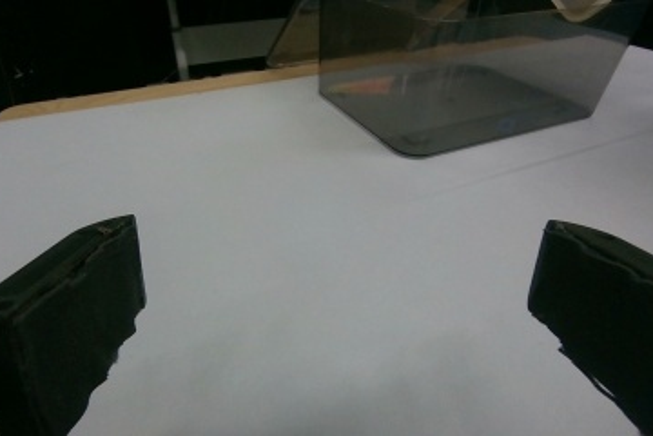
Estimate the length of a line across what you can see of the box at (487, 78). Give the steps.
Real size ≈ 25.6 cm
Endpoints: (320, 78), (610, 78)
Size in pixels = 610 - 320 = 290 px
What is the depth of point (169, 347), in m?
0.177
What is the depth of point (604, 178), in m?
0.285
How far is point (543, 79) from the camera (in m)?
0.310
